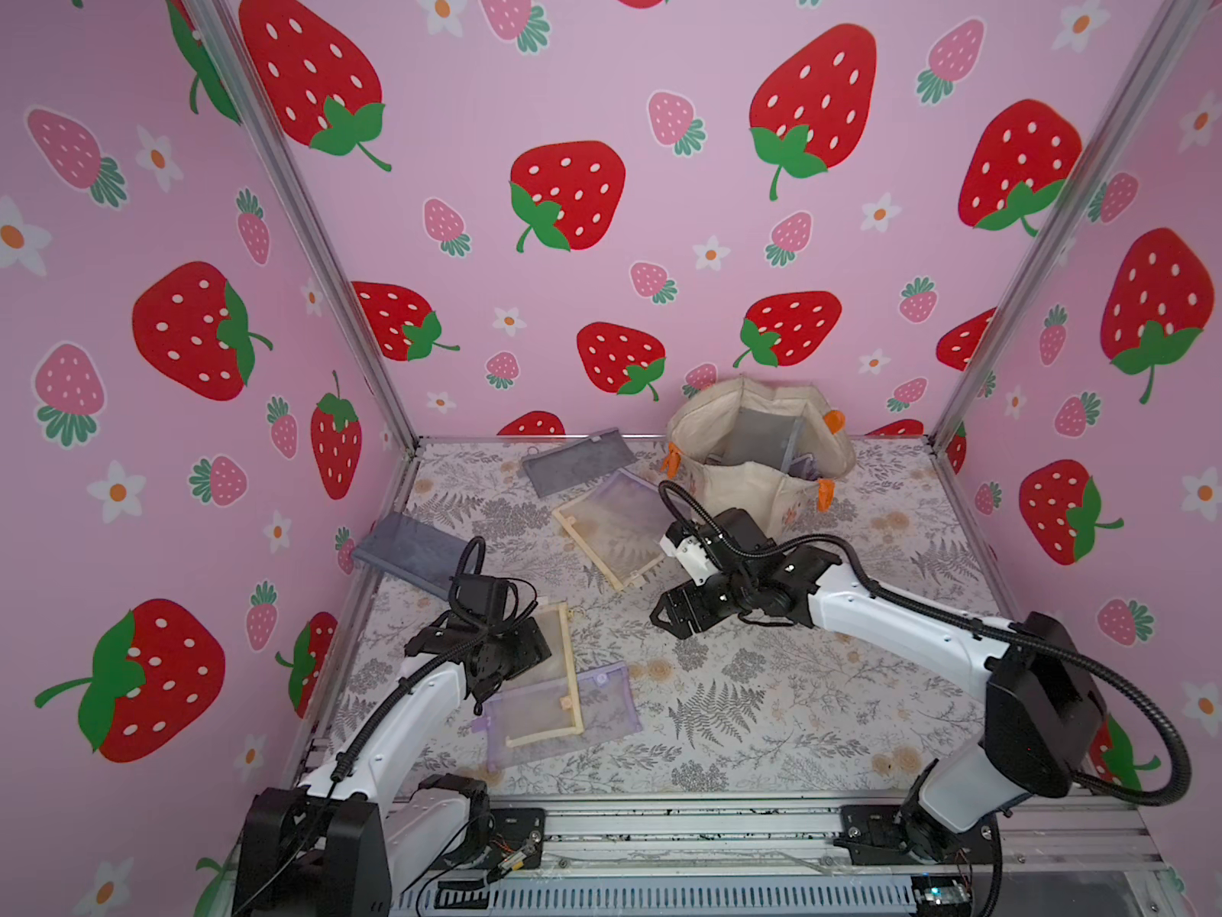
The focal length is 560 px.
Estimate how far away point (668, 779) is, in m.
0.808
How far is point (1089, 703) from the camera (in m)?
0.476
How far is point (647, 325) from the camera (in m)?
1.060
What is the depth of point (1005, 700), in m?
0.433
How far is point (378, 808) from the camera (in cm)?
41.7
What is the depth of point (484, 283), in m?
0.992
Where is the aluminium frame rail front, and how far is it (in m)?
(574, 824), 0.779 m
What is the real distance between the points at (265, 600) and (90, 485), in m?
0.296
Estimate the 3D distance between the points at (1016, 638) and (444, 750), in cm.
75.8
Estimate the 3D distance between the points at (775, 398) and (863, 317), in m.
0.250
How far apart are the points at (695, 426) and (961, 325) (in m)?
0.546
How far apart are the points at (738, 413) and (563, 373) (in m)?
0.372
